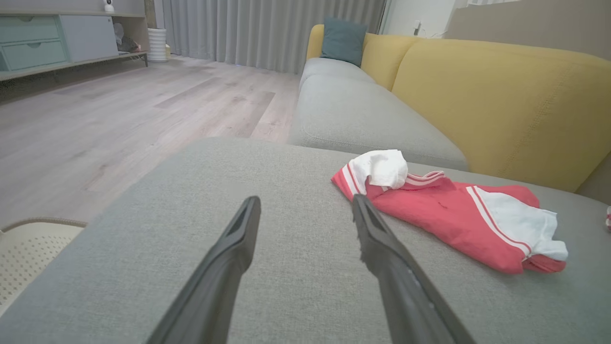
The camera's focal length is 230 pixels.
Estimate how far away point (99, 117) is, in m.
1.311
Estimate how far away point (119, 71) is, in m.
2.178
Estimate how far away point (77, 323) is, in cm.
18.6
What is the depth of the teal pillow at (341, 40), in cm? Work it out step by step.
Actual size: about 42.5 cm
Opposite edges: (323, 37), (362, 45)
Size in the image = sqrt((362 - 323)^2 + (45 - 37)^2) = 40 px
Depth = focal length * actual size / size in the image = 230 * 42.5 / 40 = 244.4 cm
